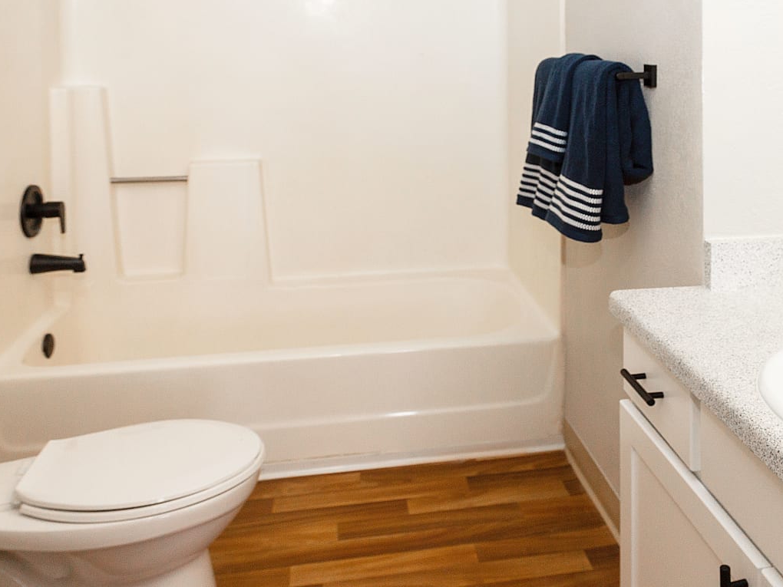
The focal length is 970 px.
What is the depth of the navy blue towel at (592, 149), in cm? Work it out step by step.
Edges: (587, 54), (587, 243)
True span ~ 38.2 cm
Span in the image = 243 - 54 = 189 px
Distance from the camera = focal length * true span / span in the image = 970 * 38.2 / 189 = 196.1 cm
